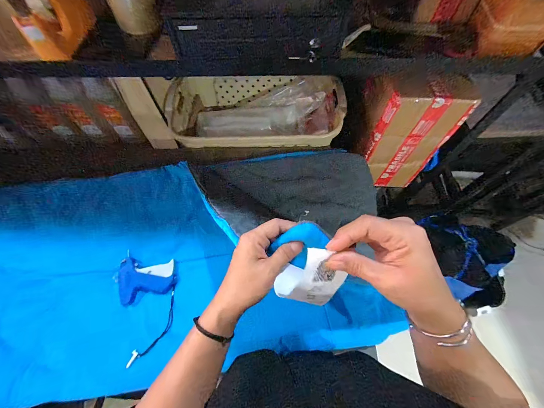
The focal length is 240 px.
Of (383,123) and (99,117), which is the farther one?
(99,117)

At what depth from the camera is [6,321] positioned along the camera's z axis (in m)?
0.48

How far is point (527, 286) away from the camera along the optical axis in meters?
1.42

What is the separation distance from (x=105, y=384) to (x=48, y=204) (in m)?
0.45

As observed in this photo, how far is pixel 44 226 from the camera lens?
1.922 ft

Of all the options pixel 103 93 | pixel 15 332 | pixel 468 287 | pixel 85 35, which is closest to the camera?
pixel 15 332

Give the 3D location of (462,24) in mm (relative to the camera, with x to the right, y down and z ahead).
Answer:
(405, -382, 508)

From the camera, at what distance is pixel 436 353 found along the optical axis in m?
0.28

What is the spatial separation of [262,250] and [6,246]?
2.192ft

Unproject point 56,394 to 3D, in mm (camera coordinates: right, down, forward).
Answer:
(-415, 367, 458)

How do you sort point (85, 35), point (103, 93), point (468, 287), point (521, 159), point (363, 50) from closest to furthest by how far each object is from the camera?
point (85, 35) → point (363, 50) → point (103, 93) → point (468, 287) → point (521, 159)

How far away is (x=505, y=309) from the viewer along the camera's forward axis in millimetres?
1533

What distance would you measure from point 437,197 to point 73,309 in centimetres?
142.6

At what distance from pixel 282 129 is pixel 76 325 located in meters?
0.74

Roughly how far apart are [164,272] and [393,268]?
491 mm

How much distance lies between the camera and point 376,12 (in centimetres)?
59.6

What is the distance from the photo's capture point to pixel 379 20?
1.976ft

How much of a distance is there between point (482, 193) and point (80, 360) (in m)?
1.86

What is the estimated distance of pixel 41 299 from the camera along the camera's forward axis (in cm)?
52.6

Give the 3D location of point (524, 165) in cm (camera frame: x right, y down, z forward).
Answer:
(124.3, -18.8, 117.2)

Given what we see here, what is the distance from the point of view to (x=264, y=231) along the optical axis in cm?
27.8

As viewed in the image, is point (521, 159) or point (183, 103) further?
point (521, 159)

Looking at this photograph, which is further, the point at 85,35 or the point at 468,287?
the point at 468,287
